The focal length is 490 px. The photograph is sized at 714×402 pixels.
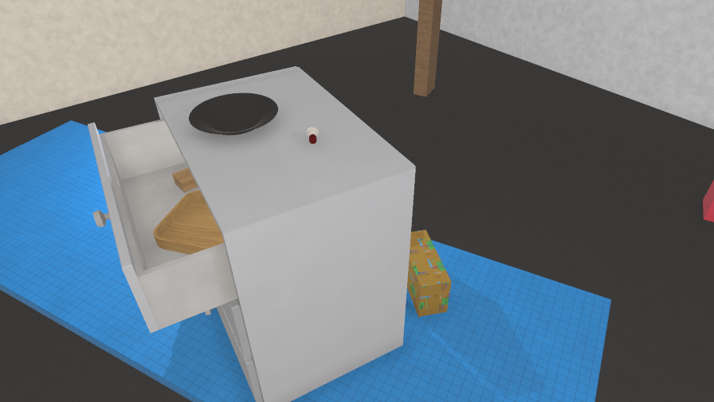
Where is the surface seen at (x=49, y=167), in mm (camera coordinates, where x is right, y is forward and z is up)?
(-973, 1534, 105)

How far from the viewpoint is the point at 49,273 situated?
3.836 ft

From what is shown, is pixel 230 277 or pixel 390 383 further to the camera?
pixel 390 383

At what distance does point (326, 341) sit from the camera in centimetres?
85.6

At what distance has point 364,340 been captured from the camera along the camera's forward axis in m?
0.914

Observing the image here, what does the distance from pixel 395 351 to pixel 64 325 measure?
729 mm

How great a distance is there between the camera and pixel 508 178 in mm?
2840

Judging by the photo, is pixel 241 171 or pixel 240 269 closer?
pixel 240 269

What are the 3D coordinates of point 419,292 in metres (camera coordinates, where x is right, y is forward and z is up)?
(0.131, 1.013, -0.190)

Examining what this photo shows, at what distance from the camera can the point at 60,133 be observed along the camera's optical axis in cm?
170.5

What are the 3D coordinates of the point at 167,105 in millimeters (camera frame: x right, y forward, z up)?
(-352, 902, 177)

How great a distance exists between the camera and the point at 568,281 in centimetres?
219.8

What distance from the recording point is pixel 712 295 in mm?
2124

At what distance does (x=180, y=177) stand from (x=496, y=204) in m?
2.047

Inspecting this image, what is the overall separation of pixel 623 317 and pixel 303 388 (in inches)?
65.92

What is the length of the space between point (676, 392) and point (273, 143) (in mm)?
1809

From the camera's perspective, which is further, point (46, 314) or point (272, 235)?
point (46, 314)

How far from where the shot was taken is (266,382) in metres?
0.833

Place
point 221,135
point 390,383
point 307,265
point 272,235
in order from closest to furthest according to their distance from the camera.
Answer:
point 272,235
point 307,265
point 221,135
point 390,383

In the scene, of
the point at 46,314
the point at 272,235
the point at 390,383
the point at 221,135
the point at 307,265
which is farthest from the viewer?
the point at 46,314

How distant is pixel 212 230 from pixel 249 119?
0.203 meters

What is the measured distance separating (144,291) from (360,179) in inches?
12.83

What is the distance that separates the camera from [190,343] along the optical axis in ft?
3.304
